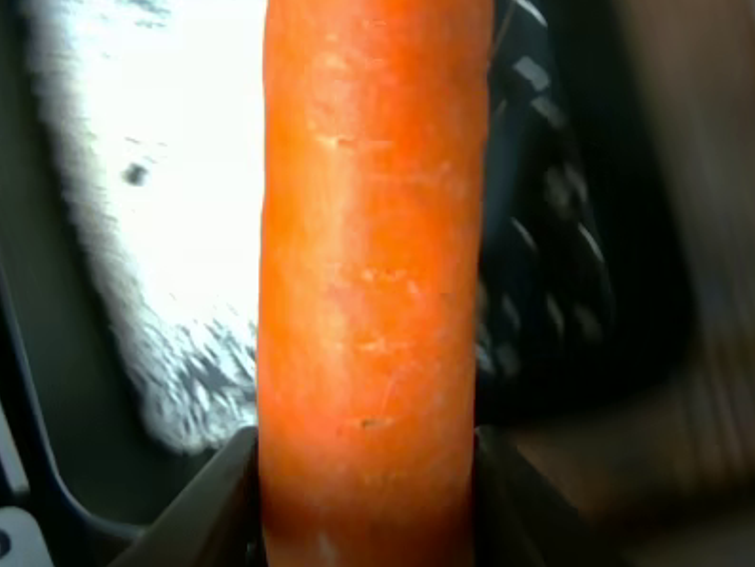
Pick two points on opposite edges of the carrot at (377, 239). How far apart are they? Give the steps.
Physical span: about 2.7 cm
Endpoints: (263, 237), (478, 241)
Span in pixels = sqrt((478 - 263)^2 + (241 - 237)^2) = 215 px
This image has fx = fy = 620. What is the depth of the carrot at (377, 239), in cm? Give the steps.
Distance = focal length * physical span / span in pixels = 620 * 2.7 / 215 = 7.8 cm
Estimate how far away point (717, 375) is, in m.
0.209
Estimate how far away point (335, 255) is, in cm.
7.3
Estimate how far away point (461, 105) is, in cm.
7.5
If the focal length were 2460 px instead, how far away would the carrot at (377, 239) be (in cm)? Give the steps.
Distance = focal length * physical span / span in pixels = 2460 * 2.7 / 215 = 30.9 cm
